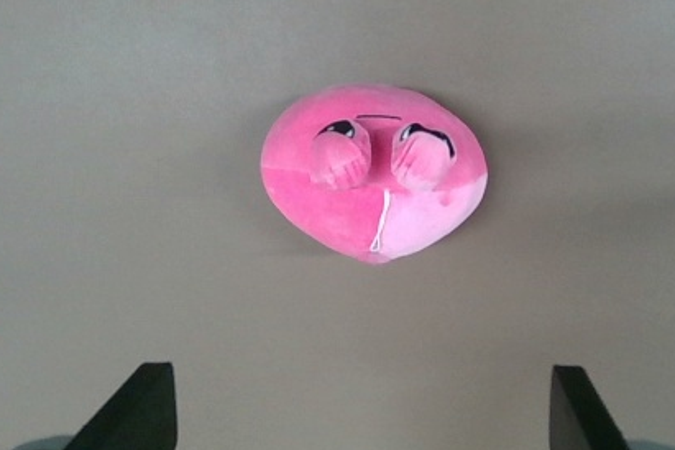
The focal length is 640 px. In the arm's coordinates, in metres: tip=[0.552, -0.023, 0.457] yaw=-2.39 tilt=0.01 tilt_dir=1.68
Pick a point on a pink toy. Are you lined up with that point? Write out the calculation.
Pink toy: pixel (373, 168)
Spot straight below the gripper: (392, 205)
Gap right in the picture ≈ -0.014 m
Gap up in the picture ≈ 0.028 m
Picture right, in the arm's axes = (cos(yaw), sin(yaw)) = (cos(-2.39), sin(-2.39)) = (-0.731, -0.683)
Picture up, in the arm's axes = (-sin(yaw), cos(yaw)) = (0.683, -0.731)
Move = gap right × picture right + gap up × picture up = -0.014 × (-0.731, -0.683) + 0.028 × (0.683, -0.731) = (0.029, -0.011) m
Target = tip + move = (0.552, -0.023) + (0.029, -0.011) = (0.581, -0.034) m
Length of the move = √(0.029² + (-0.011)²) = 0.031 m
Lined up (within 0.02 m)? 0.031 ≥ 0.02, so no
